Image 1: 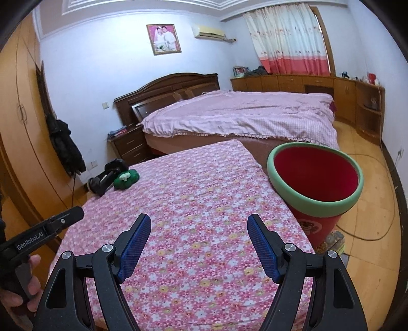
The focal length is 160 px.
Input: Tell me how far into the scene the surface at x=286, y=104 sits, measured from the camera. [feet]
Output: I'd say 3.7 feet.
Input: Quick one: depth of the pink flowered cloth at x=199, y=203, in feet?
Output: Around 1.0 feet.
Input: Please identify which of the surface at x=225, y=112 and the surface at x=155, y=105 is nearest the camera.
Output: The surface at x=225, y=112 sits closer.
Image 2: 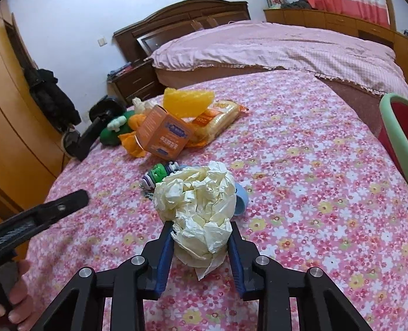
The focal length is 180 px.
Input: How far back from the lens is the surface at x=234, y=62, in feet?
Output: Its depth is about 2.7 feet.
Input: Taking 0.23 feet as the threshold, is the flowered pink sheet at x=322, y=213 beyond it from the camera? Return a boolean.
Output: true
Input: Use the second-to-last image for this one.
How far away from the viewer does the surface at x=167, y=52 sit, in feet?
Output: 6.6 feet.
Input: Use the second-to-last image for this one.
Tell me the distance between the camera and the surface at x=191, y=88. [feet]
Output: I'd say 8.0 feet.
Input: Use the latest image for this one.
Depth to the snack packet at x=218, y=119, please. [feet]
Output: 0.7 feet from the camera.
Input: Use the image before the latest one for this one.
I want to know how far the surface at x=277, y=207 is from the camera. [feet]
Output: Roughly 0.8 feet from the viewpoint.
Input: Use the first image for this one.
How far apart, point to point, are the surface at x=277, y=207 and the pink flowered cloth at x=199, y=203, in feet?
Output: Best guess: 0.5 feet.
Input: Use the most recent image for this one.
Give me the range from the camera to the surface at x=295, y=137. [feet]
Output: Its depth is about 0.6 feet.
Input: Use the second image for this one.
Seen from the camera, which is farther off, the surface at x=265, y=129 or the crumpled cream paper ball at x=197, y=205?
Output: I'd go with the surface at x=265, y=129.
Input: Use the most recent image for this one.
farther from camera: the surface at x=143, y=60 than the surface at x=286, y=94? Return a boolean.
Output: true
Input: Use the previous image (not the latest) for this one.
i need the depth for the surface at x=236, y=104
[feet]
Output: 5.1 feet, roughly.
